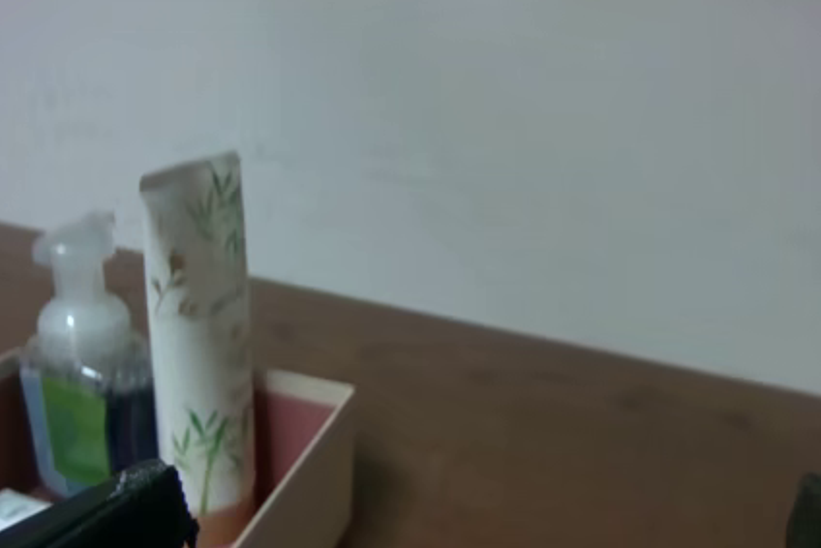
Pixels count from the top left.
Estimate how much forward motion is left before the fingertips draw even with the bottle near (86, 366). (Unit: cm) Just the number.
19.7
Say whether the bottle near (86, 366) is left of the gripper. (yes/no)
Yes.
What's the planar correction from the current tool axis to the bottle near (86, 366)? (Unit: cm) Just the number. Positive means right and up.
-20.0, -9.5
